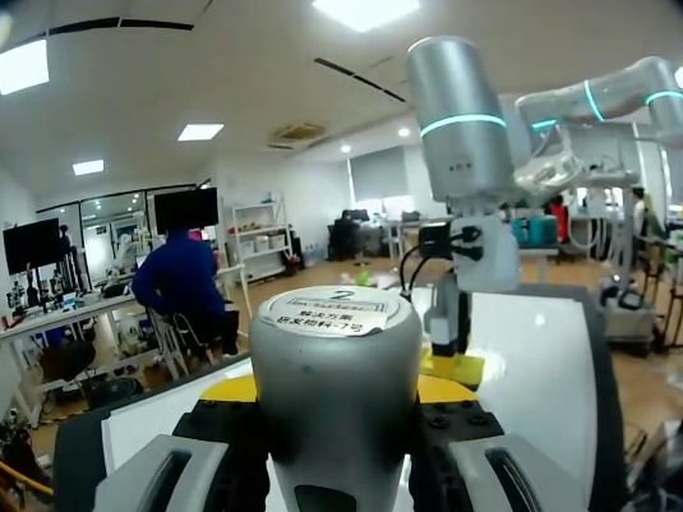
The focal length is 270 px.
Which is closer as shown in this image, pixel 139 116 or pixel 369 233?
pixel 139 116

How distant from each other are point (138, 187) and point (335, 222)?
4582 mm

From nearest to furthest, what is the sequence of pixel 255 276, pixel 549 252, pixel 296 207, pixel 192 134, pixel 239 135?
pixel 549 252 → pixel 192 134 → pixel 239 135 → pixel 255 276 → pixel 296 207

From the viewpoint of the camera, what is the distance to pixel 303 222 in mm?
5830

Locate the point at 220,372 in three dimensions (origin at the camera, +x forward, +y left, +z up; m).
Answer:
(0.449, 0.234, -0.222)

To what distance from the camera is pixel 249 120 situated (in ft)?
11.291

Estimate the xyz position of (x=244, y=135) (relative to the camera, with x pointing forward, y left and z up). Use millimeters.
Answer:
(4010, 1623, 2015)

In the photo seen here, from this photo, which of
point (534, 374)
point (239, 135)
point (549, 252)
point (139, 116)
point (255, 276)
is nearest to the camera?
point (534, 374)

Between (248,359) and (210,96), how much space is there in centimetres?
314.6

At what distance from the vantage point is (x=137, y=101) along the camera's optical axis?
1.984 meters

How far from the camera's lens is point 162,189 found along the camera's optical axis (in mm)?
4839

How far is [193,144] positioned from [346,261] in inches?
154.63

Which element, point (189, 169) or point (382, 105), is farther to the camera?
point (189, 169)

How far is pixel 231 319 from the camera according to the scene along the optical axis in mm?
1797

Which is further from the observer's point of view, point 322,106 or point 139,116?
point 322,106

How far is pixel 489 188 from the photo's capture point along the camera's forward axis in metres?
0.219

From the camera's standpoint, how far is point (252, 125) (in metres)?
3.659

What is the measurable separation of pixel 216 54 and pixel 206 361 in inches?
103.47

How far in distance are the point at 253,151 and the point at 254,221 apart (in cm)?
144.3

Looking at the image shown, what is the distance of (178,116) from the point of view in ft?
8.825

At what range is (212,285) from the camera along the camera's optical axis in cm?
158.4

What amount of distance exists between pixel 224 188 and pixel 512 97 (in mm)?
5173

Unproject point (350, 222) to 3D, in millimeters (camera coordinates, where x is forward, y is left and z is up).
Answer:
(5929, -196, 730)
